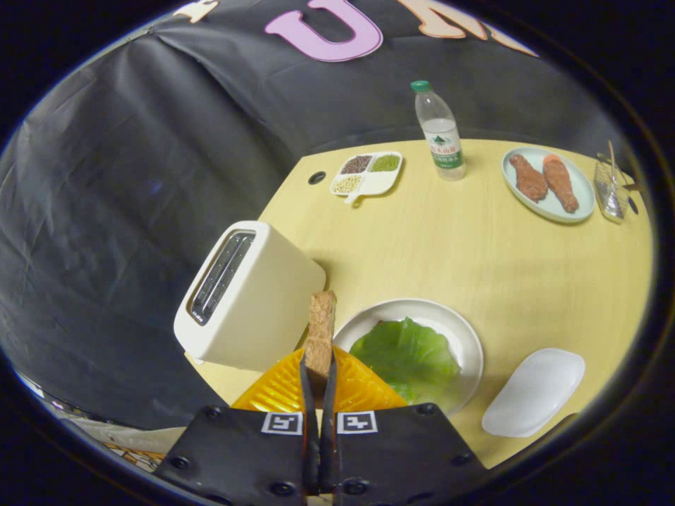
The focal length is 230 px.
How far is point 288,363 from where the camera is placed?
0.108m

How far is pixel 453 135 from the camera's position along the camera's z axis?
0.979 feet

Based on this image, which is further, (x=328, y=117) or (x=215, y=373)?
(x=328, y=117)

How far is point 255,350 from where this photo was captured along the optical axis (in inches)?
10.55

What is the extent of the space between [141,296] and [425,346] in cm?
84.3

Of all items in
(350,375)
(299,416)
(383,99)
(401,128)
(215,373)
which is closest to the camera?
(299,416)

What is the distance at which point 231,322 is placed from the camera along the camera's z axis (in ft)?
0.766

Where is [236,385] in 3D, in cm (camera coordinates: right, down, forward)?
(-18.0, 27.6, 32.4)

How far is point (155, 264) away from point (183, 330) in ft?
1.876

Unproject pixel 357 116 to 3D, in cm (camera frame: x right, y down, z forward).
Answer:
(6.9, -47.8, 58.5)

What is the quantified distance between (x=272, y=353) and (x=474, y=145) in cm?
63.1

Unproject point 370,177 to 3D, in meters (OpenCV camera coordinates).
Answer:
(0.073, -0.188, 0.474)

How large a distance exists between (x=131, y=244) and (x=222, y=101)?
655mm

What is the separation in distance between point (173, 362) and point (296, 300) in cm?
81.0

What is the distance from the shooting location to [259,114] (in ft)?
2.146

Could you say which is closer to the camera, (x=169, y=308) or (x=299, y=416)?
(x=299, y=416)

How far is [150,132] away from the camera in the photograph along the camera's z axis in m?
0.469

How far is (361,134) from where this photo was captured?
65.4 centimetres

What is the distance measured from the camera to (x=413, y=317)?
10.62 inches

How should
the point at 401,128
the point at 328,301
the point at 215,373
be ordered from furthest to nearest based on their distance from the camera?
the point at 401,128 > the point at 215,373 > the point at 328,301

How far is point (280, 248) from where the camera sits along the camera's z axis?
0.938 ft

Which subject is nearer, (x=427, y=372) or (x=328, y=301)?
(x=328, y=301)

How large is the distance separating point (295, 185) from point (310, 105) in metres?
0.319
